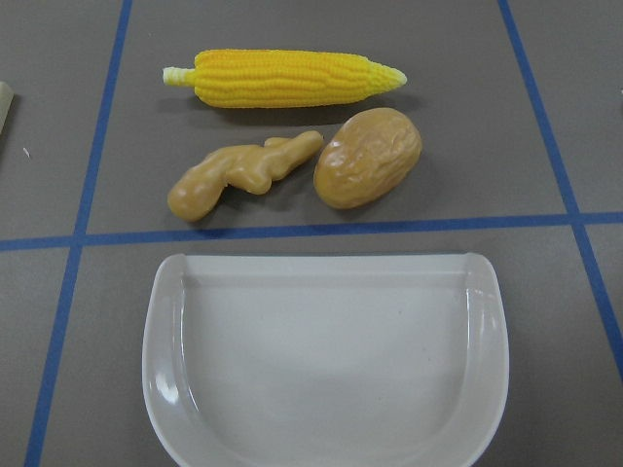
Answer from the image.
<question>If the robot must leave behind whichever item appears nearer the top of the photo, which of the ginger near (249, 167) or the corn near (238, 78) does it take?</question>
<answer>the ginger</answer>
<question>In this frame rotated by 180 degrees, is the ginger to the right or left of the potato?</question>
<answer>right</answer>
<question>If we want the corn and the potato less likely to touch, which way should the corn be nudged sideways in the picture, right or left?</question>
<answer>left</answer>
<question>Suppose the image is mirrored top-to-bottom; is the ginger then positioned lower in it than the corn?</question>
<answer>no</answer>
